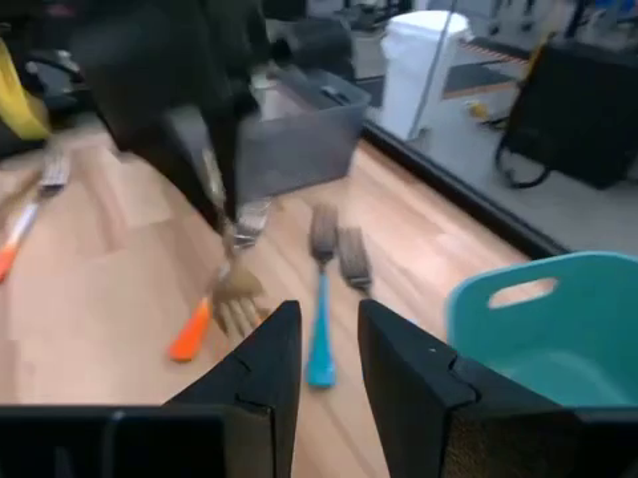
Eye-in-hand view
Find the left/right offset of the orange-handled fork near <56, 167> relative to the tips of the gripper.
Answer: 0.259 m to the left, approximately.
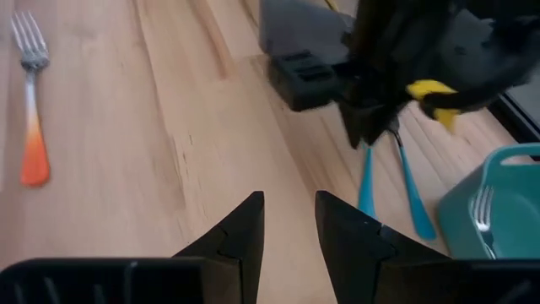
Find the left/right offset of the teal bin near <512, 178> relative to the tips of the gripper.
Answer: 0.219 m to the right, approximately.
